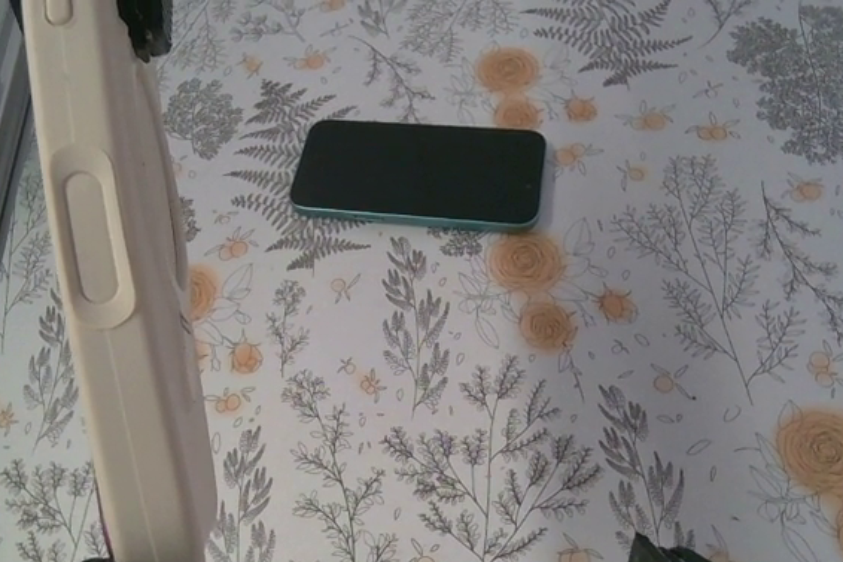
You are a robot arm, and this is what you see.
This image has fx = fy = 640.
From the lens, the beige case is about 0.091 metres away.
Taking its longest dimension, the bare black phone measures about 0.148 metres.
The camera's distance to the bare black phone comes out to 0.378 metres.
